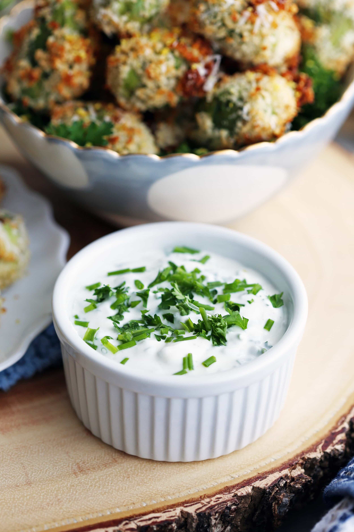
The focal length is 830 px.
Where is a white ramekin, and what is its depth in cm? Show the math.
Position in the image: (171, 396)
Opposite edges: (95, 434), (286, 262)
Size in the image = sqrt((286 - 95)^2 + (434 - 262)^2) = 257 px
Physical size ≈ 8.3 cm
Depth = focal length * physical size / size in the image = 830 * 8.3 / 257 = 26.8 cm
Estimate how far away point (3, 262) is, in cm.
31.8
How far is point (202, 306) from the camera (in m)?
0.278
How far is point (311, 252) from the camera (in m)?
0.363
